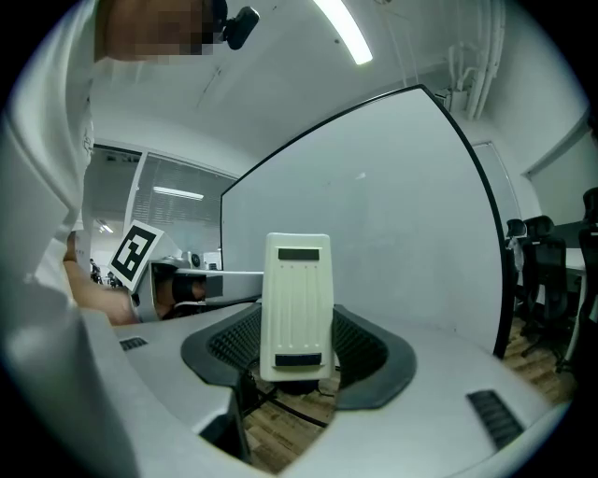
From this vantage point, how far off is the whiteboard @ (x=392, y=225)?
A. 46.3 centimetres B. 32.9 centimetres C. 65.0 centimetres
B
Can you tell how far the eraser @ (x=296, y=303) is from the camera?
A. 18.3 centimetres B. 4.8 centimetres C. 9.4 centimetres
C
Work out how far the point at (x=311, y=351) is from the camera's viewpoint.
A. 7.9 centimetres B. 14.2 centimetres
A
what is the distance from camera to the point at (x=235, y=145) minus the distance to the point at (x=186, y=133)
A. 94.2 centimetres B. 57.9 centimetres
B
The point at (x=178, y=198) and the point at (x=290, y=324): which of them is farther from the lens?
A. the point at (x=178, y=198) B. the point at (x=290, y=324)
A
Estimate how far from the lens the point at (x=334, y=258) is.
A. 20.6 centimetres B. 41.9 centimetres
B
